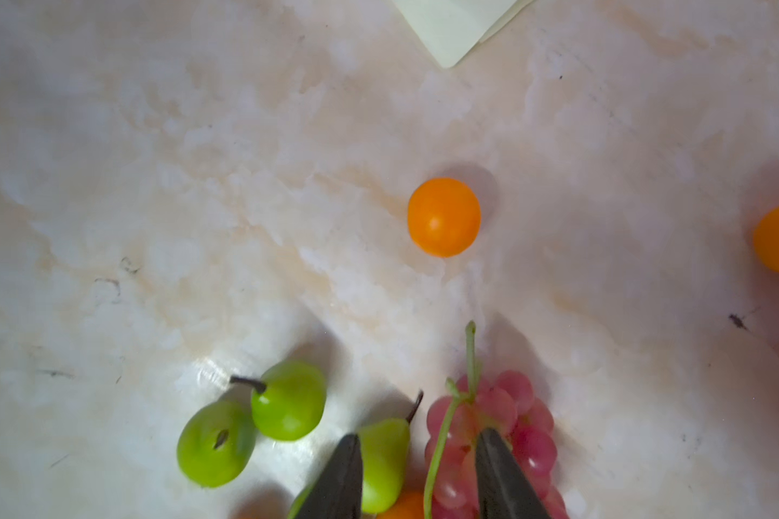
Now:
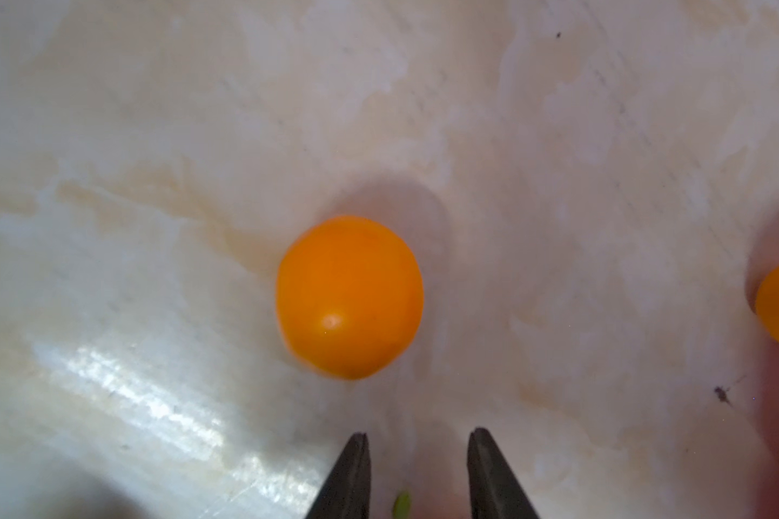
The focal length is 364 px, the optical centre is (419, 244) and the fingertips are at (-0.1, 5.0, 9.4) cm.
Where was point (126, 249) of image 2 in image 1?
[338, 203]
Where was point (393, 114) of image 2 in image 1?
[463, 131]
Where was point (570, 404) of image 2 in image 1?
[595, 312]
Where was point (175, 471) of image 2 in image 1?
[355, 321]
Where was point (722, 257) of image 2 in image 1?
[715, 210]
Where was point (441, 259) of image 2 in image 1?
[495, 209]
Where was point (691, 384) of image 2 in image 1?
[703, 308]
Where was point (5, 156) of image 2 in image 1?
[295, 163]
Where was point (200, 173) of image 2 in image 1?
[371, 166]
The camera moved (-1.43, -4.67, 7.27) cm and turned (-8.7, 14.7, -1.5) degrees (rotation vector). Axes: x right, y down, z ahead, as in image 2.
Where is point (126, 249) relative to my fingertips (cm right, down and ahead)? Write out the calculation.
Match in image 1: (338, 203)
Lens distortion: small
Without the rotation = (338, 203) rotated by (8.7, -14.7, 1.5) degrees = (229, 134)
Shift in y = 134 - 249 = -115 px
Pixels from centre = 134 - 244 = -110 px
Depth = (focal length * move down - pixels from centre * move ahead) / shift = (364 * (-4.67) - (-110) * 7.27) / (-115) = (-1699.88 - (-799.7)) / (-115) = -900.18 / (-115) = 7.8 cm
Right of the camera = (x - centre x) * depth / focal length = (126 - 419) * 7.8 / 364 = -6.3 cm
Down from the camera = (y - centre y) * depth / focal length = (249 - 244) * 7.8 / 364 = 0.1 cm
From the fingertips = (right, down, depth) - fingertips = (-6.3, 0.1, 7.8) - (-0.1, 5.0, 9.4) = (-6.2, -4.9, -1.6) cm
If I closed now, would that point be between the fingertips? no
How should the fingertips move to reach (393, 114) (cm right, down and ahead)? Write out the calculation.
Match in image 1: (463, 131)
Lens distortion: small, but non-square pixels can throw off triangulation
Depth by eye: about 9.6 cm
Right of the camera: about -0.7 cm
Down from the camera: about -3.2 cm
From the fingertips = (right, down, depth) - fingertips = (-0.7, -3.2, 9.6) - (-0.1, 5.0, 9.4) = (-0.6, -8.2, 0.2) cm
If I closed now, would that point be between the fingertips? no
